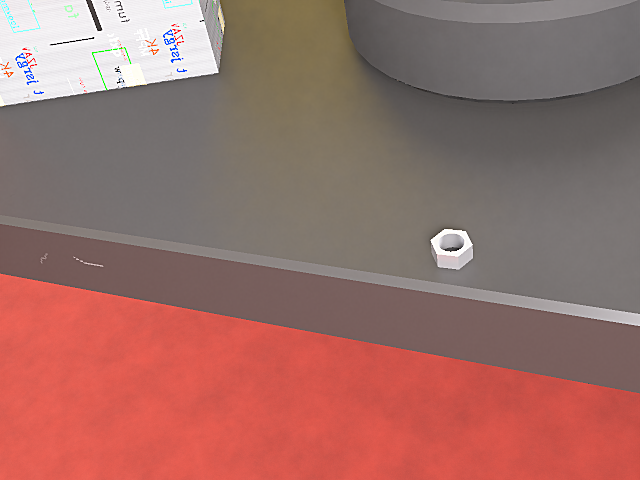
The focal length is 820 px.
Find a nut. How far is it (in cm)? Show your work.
Location: (451, 241)
Endpoints: (431, 249), (472, 249)
Size in the image = 472 - 431 = 41 px
True size ≈ 1.1 cm
Depth = focal length × true size / size in the image = 820 × 1.1 / 41 = 22.0 cm
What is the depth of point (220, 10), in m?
0.33
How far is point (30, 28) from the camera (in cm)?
29.0
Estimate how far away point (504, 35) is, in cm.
24.3
